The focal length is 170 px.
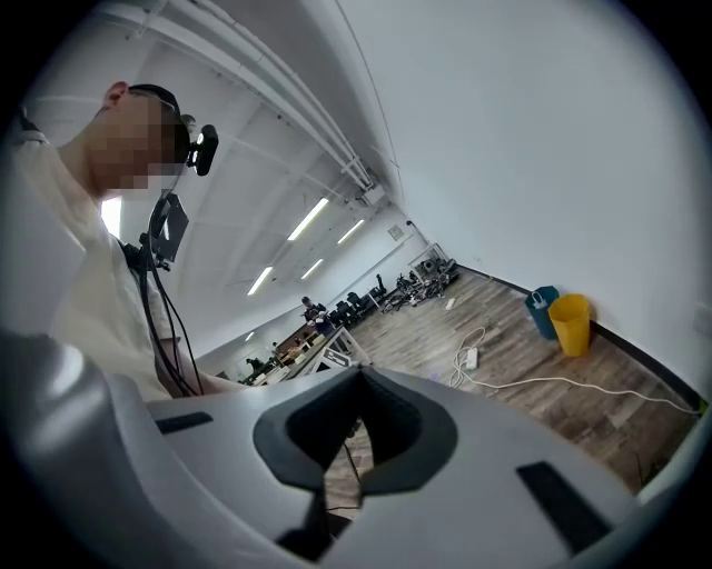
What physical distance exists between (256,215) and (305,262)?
9.079 feet

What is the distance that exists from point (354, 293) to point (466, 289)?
12.349ft

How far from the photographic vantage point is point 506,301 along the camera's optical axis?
148.0 centimetres

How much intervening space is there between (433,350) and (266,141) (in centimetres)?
399.8

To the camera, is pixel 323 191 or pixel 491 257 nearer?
pixel 491 257

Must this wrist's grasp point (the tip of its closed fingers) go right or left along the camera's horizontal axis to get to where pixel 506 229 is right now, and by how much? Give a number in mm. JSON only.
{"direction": "right", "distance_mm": 1205}

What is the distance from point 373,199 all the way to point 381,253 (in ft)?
5.755

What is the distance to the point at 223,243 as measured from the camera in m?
3.219

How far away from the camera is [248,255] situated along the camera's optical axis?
4143mm

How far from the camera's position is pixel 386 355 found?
2624 millimetres

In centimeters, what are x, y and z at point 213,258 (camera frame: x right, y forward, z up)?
(-348.3, 328.0, 67.7)

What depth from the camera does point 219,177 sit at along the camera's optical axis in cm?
204.3

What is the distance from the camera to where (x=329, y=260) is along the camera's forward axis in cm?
571.5

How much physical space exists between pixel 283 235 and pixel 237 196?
193.5 centimetres

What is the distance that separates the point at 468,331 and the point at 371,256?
425.9 cm

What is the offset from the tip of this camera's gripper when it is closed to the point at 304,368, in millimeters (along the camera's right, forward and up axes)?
(-582, 1591, -853)

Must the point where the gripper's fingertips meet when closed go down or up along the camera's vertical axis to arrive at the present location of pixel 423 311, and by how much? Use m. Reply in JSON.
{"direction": "down", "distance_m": 0.452}

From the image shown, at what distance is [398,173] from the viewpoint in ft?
8.641

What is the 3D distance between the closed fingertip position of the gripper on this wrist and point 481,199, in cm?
164.0

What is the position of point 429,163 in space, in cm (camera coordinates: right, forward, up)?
(75.3, 144.1, 128.0)

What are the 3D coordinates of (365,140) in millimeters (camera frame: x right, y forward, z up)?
(138, 2442, 2614)

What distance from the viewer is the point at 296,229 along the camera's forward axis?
362.6 centimetres

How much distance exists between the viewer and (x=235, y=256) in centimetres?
379.6

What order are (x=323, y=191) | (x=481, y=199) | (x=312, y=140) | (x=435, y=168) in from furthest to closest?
(x=323, y=191)
(x=312, y=140)
(x=435, y=168)
(x=481, y=199)

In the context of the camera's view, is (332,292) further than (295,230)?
Yes

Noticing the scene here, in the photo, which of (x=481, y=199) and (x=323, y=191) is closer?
(x=481, y=199)

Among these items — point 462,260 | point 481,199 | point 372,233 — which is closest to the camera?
point 481,199
